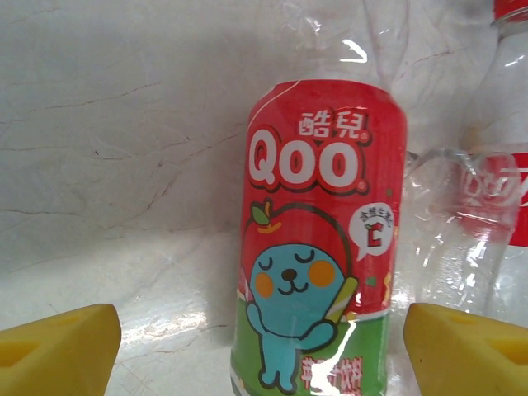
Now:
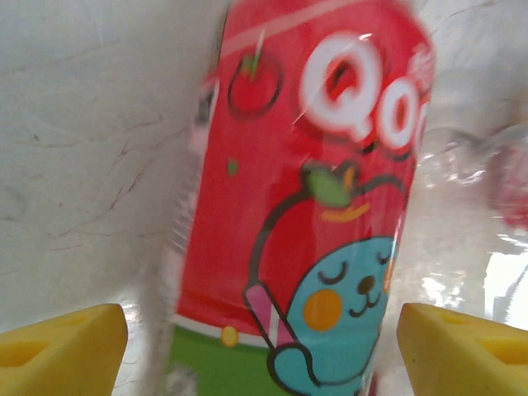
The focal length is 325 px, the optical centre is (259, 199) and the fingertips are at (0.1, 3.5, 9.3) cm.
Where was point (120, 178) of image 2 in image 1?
[156, 185]
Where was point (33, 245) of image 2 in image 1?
[89, 235]
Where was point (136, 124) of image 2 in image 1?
[170, 143]
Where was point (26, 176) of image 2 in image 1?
[88, 181]
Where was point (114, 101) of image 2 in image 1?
[154, 126]
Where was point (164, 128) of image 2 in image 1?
[191, 147]
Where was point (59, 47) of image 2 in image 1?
[118, 86]
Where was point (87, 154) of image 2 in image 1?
[133, 166]
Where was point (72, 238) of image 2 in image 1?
[117, 231]
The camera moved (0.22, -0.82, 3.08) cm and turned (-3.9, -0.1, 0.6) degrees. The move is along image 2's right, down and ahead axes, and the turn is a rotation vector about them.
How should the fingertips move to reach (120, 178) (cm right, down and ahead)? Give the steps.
In image 1: (156, 185)
Lens distortion: small
Corrected for the turn = (156, 185) rotated by (3.9, 0.1, -0.6) degrees = (156, 164)
Disparity in x = 156 − 120 = 36 px
Pixels from centre = 156 − 259 = -103 px
Depth = (focal length × move right − pixels from centre × move ahead) / disparity = (325 × 0.22 − (-103) × 3.08) / 36 = (71.5 − (-317.24)) / 36 = 388.74 / 36 = 10.8 cm
Right of the camera = (x − centre x) × depth / focal length = (120 − 259) × 10.8 / 325 = -4.6 cm
Down from the camera = (y − centre y) × depth / focal length = (178 − 199) × 10.8 / 325 = -0.7 cm
Offset = (right, down, depth) − fingertips = (-4.6, -0.7, 10.8) − (0.1, 3.5, 9.3) = (-4.7, -4.2, 1.5) cm
Between the fingers? no
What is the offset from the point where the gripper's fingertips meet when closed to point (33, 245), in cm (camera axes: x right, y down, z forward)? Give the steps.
In image 1: (89, 235)
Lens distortion: small
Corrected for the turn = (89, 235) rotated by (3.9, 0.1, -0.6) degrees = (91, 214)
Disparity in x = 91 − 33 = 58 px
Pixels from centre = 91 − 259 = -168 px
Depth = (focal length × move right − pixels from centre × move ahead) / disparity = (325 × 0.22 − (-168) × 3.08) / 58 = (71.5 − (-517.44)) / 58 = 588.94 / 58 = 10.2 cm
Right of the camera = (x − centre x) × depth / focal length = (33 − 259) × 10.2 / 325 = -7.1 cm
Down from the camera = (y − centre y) × depth / focal length = (245 − 199) × 10.2 / 325 = 1.4 cm
Offset = (right, down, depth) − fingertips = (-7.1, 1.4, 10.2) − (0.1, 3.5, 9.3) = (-7.2, -2.1, 0.9) cm
Between the fingers? no
